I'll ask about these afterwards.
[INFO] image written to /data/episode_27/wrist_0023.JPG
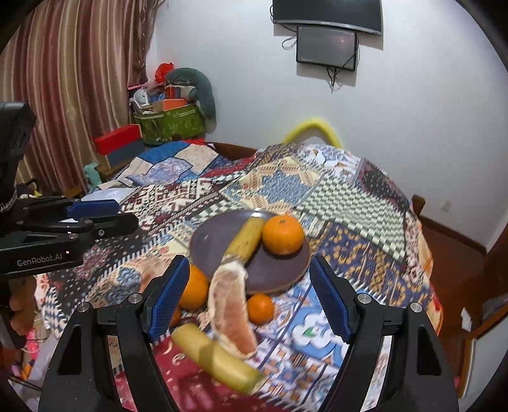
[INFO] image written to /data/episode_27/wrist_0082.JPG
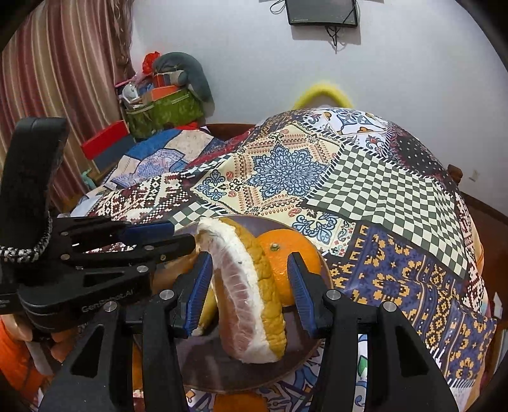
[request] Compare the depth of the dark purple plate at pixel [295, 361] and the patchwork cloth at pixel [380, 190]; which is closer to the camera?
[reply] the dark purple plate
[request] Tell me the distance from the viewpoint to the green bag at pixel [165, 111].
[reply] ~119.5 cm
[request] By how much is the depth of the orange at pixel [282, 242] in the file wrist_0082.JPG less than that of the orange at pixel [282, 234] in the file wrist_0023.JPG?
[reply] 14.0 cm
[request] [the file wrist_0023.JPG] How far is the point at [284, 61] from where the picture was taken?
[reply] ~107.6 cm
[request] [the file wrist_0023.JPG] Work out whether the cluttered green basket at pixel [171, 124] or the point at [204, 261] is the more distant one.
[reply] the cluttered green basket at pixel [171, 124]
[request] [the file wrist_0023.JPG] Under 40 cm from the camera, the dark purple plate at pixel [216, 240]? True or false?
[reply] true
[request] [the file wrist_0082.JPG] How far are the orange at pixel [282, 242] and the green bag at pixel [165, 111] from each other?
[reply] ~142.3 cm
